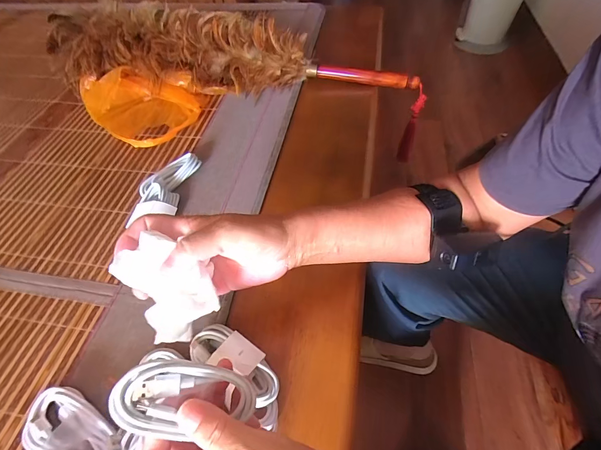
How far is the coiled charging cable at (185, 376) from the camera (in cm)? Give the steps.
Endpoints: (110, 391), (254, 411)
Real span ~ 9.9 cm
Span in the image = sqrt((254 - 110)**2 + (411 - 391)**2) = 145 px
Focal length ~ 310 px
Distance from the camera = focal length * real span / span in the image = 310 * 9.9 / 145 = 21.2 cm
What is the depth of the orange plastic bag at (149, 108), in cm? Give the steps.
Endpoints: (79, 84), (198, 118)
Real span ~ 22.7 cm
Span in the image = sqrt((198 - 79)**2 + (118 - 84)**2) = 124 px
Distance from the camera = focal length * real span / span in the image = 310 * 22.7 / 124 = 56.8 cm
